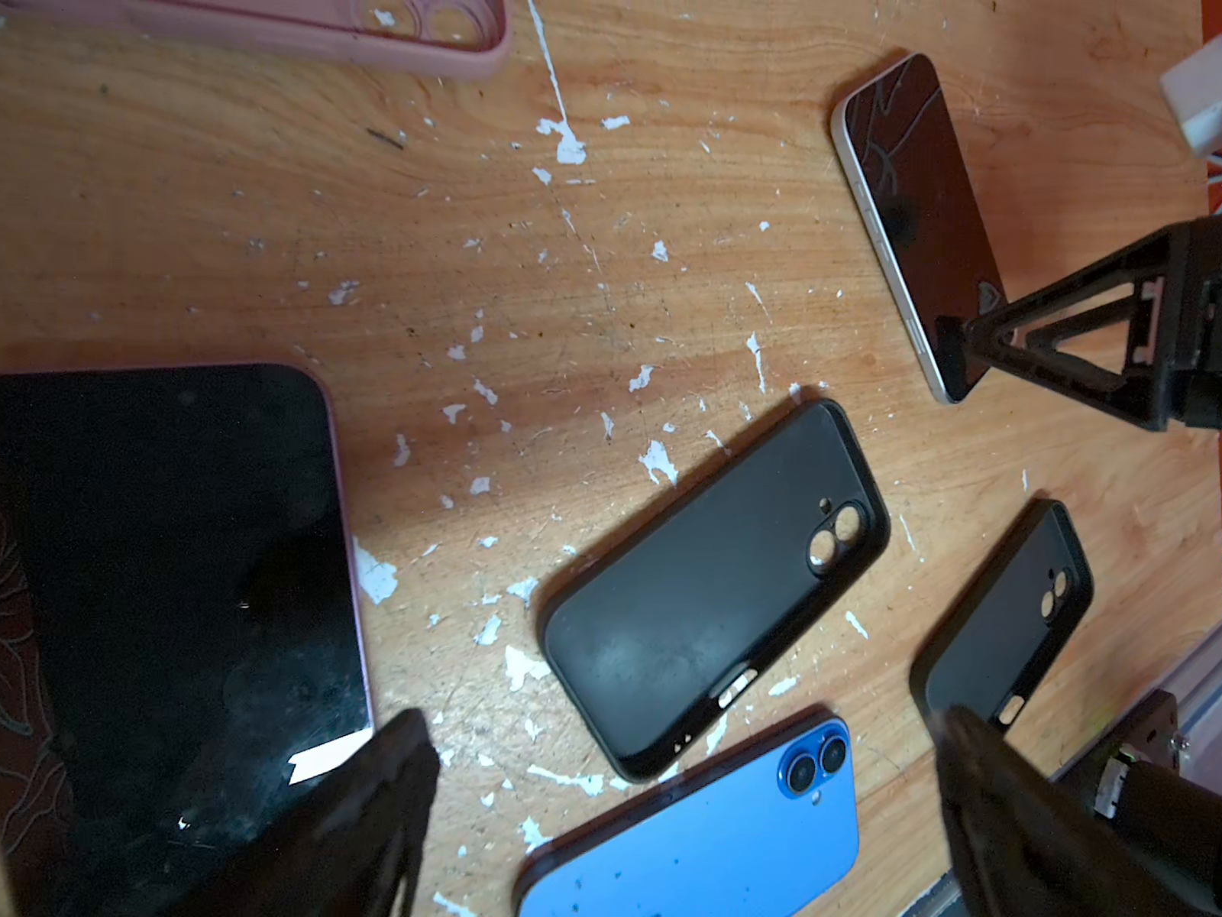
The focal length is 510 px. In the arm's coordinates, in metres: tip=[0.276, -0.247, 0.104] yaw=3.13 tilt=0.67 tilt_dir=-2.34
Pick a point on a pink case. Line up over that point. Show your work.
Pink case: pixel (377, 33)
Where the gripper would land: (546, 607)
Gap right in the picture: about -0.048 m
Gap up in the picture: about 0.159 m
Picture right, in the arm's axes = (cos(yaw), sin(yaw)) = (cos(3.13), sin(3.13)) = (-1.000, 0.012)
Picture up, in the arm's axes = (-sin(yaw), cos(yaw)) = (-0.012, -1.000)
Move = gap right * picture right + gap up * picture up = -0.048 * (-1.000, 0.012) + 0.159 * (-0.012, -1.000) = (0.046, -0.160) m
Goal = tip + move = (0.276, -0.247) + (0.046, -0.160) = (0.322, -0.407) m
Distance to move = sqrt(0.046^2 + (-0.160)^2) = 0.166 m
Lined up before moving (within 0.02 m)? 0.166 >= 0.02, so no
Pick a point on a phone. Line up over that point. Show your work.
Phone: pixel (897, 144)
Where the gripper would land: (546, 607)
Gap right in the picture: about 0.158 m
Gap up in the picture: about 0.178 m
Picture right, in the arm's axes = (cos(yaw), sin(yaw)) = (cos(3.13), sin(3.13)) = (-1.000, 0.012)
Picture up, in the arm's axes = (-sin(yaw), cos(yaw)) = (-0.012, -1.000)
Move = gap right * picture right + gap up * picture up = 0.158 * (-1.000, 0.012) + 0.178 * (-0.012, -1.000) = (-0.160, -0.176) m
Goal = tip + move = (0.276, -0.247) + (-0.160, -0.176) = (0.116, -0.423) m
Distance to move = sqrt((-0.160)^2 + (-0.176)^2) = 0.238 m
Lined up before moving (within 0.02 m)? 0.238 >= 0.02, so no
